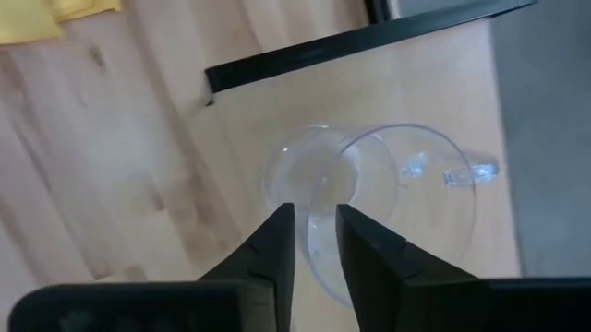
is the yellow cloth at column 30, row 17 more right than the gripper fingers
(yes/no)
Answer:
No
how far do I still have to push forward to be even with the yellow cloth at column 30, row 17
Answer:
0.171 m.
